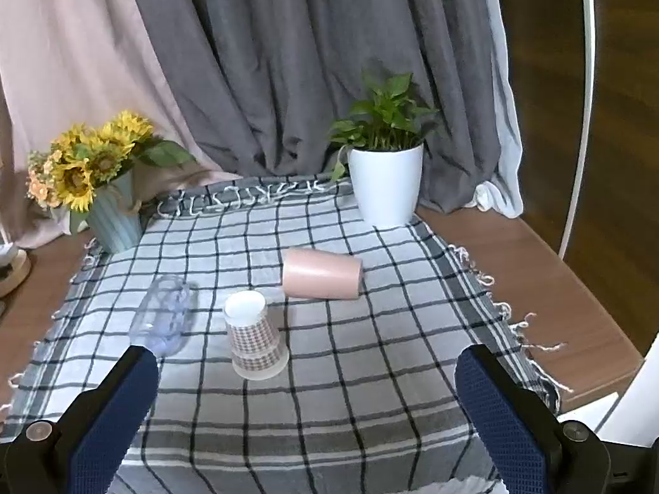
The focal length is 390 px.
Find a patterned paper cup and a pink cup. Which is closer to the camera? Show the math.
Patterned paper cup: pixel (253, 334), depth ≈ 42.4 cm
Pink cup: pixel (322, 274), depth ≈ 53.5 cm
Compare the depths: 42.4 < 53.5
Closer: patterned paper cup
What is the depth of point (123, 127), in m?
0.683
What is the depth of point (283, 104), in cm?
75.9
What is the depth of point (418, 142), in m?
0.650
